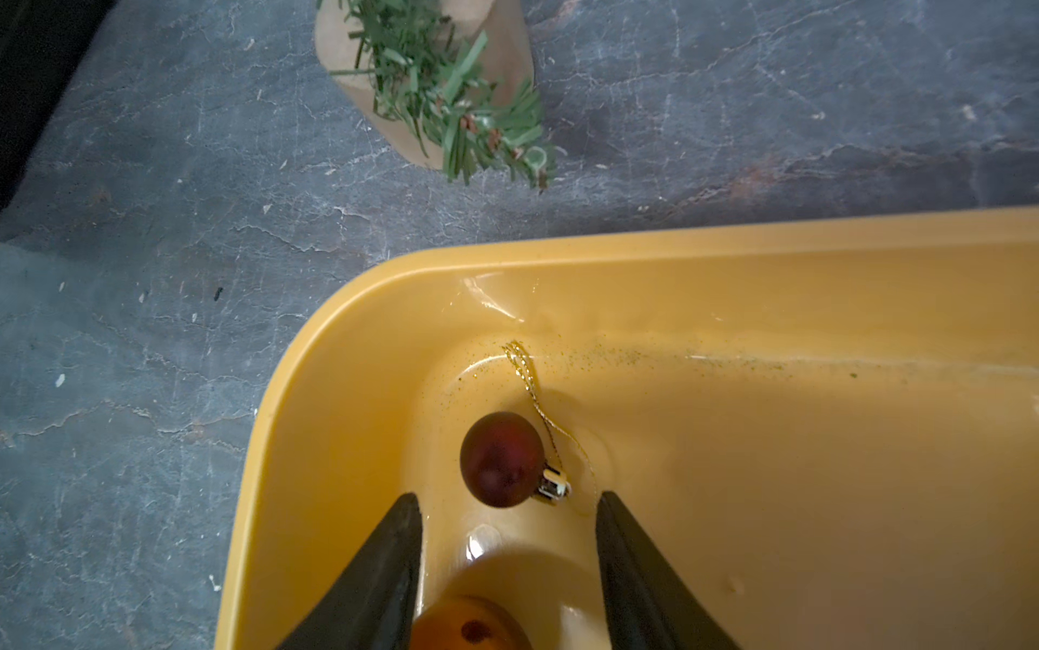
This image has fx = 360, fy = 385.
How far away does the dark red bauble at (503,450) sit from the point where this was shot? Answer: Around 11.3 cm.
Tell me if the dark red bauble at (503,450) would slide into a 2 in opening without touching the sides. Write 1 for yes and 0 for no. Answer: 1
